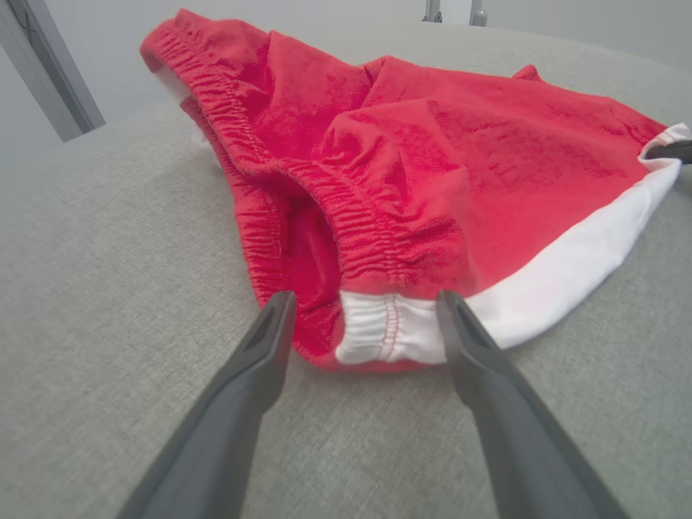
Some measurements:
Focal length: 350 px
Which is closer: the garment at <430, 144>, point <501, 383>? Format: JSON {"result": "point <501, 383>"}
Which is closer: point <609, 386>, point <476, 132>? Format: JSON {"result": "point <609, 386>"}
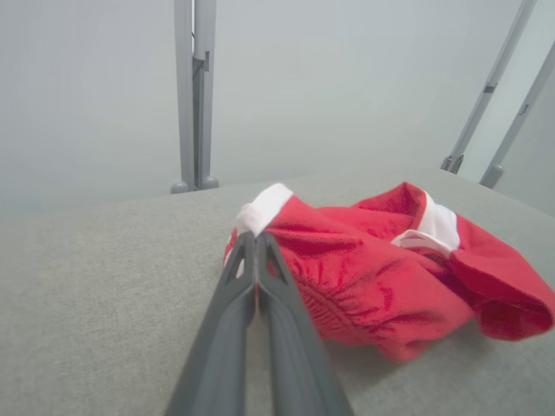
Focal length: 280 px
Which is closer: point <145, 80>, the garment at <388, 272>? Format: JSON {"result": "garment at <388, 272>"}
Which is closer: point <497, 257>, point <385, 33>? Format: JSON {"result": "point <497, 257>"}
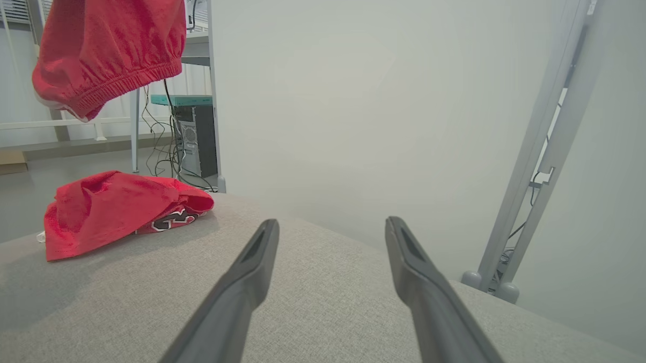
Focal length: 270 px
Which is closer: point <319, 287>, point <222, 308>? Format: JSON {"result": "point <222, 308>"}
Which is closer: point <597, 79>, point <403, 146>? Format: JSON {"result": "point <597, 79>"}
